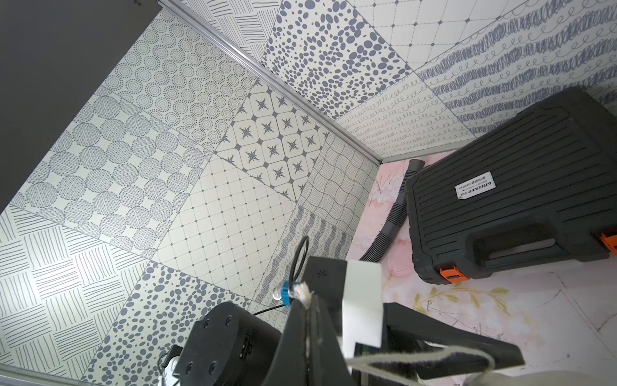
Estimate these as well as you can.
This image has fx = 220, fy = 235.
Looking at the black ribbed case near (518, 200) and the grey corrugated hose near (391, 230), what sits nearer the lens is the black ribbed case.
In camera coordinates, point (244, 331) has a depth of 15.9 centimetres.
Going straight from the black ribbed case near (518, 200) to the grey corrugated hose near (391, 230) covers 32.3 centimetres.
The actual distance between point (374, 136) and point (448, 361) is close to 77.0 centimetres.
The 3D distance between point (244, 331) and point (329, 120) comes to 82.3 centimetres.
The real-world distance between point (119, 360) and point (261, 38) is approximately 97.4 centimetres.
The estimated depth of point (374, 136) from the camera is 85.0 centimetres.
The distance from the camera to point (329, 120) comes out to 88.6 centimetres.
